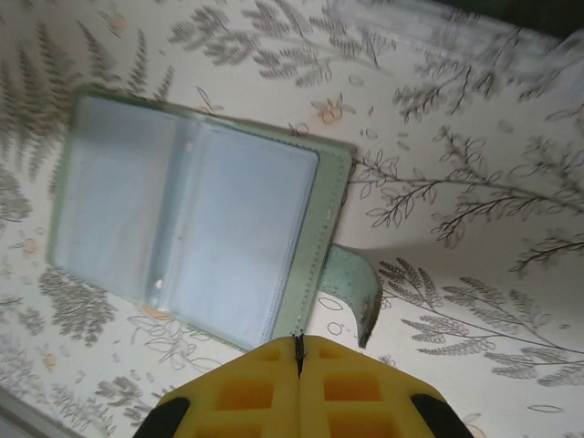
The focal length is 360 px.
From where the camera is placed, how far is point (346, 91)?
152 mm

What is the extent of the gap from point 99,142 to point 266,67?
0.323 ft

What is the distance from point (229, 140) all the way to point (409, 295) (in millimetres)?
106

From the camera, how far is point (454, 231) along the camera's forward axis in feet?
0.465

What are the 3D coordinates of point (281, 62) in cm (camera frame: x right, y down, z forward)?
(-0.6, -7.1, 16.0)

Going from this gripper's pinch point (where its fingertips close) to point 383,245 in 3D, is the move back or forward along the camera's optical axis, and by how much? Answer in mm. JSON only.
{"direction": "forward", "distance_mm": 58}

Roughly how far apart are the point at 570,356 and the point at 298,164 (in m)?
0.129

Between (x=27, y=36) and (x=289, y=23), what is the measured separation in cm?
16.5

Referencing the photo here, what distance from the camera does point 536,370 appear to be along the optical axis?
0.445 feet

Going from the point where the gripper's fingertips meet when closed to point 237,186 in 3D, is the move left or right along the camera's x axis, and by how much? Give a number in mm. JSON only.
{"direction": "left", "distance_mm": 27}

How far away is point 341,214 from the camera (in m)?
0.156

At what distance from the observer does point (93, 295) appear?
0.205 meters

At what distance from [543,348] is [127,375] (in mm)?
205

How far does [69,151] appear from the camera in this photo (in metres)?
0.202

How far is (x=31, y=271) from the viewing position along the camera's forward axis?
220 millimetres

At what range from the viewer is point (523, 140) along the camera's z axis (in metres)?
0.132

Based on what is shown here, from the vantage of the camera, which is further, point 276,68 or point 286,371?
point 276,68

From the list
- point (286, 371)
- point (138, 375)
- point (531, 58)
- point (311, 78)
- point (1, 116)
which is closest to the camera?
point (286, 371)

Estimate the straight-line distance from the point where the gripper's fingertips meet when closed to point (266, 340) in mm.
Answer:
75

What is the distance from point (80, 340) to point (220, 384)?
0.187 m

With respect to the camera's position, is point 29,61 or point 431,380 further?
point 29,61

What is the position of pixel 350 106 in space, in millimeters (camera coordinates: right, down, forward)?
(24, -48, 152)

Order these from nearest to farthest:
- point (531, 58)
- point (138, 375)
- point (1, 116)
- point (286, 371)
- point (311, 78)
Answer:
point (286, 371) → point (531, 58) → point (311, 78) → point (138, 375) → point (1, 116)

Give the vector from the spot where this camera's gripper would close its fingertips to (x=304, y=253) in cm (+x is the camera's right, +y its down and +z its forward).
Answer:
(0.3, -2.0, 6.4)

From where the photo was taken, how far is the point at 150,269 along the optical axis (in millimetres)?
179

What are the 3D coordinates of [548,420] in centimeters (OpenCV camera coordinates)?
(9.7, 7.7, 13.5)

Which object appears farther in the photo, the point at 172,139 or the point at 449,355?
the point at 172,139
